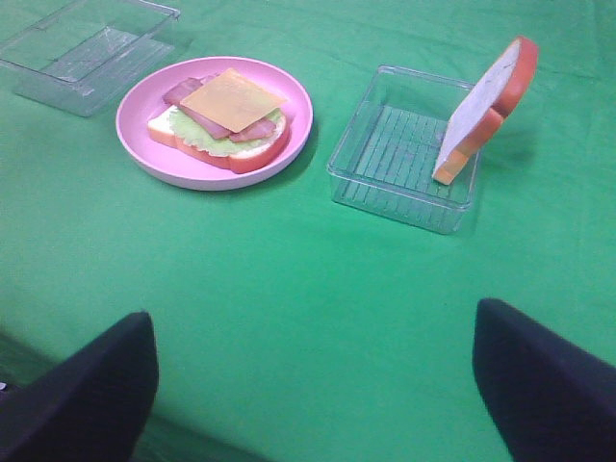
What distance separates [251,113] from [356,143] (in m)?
0.120

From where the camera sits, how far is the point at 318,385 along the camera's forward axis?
1.173 ft

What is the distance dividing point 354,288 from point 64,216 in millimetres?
279

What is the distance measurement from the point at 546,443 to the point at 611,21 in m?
0.845

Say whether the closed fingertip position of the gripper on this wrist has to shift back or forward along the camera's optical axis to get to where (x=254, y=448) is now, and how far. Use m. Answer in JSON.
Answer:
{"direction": "forward", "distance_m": 0.211}

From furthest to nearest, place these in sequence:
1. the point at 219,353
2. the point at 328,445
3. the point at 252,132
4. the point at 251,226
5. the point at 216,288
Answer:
1. the point at 252,132
2. the point at 251,226
3. the point at 216,288
4. the point at 219,353
5. the point at 328,445

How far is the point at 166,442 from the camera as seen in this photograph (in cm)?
35.3

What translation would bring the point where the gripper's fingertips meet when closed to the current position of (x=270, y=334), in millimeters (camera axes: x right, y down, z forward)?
(-30, 65, 263)

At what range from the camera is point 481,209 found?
1.570ft

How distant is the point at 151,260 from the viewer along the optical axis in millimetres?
425

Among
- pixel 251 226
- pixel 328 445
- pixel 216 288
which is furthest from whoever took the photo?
pixel 251 226

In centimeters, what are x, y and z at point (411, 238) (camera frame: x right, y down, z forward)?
(9.7, 2.3, 45.1)

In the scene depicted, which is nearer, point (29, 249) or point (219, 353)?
point (219, 353)

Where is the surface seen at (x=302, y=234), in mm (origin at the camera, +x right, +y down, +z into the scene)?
(-5, 19, 450)

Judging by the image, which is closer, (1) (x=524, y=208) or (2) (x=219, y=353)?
(2) (x=219, y=353)

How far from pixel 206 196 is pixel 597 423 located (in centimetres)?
43.0

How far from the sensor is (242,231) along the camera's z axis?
0.449 meters

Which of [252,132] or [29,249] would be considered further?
[252,132]

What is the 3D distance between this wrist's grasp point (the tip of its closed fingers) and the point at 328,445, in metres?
0.247

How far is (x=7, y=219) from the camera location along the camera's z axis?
0.450 meters

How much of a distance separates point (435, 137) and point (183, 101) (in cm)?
28.3

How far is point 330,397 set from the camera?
0.352 meters

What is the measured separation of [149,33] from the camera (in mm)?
607

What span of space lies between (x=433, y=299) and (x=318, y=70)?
35.3 cm

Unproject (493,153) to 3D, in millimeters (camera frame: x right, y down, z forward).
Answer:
(204, -67, 534)

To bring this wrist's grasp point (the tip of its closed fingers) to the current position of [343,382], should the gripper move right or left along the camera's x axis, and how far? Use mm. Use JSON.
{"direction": "right", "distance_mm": 26}

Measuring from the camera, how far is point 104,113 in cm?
55.6
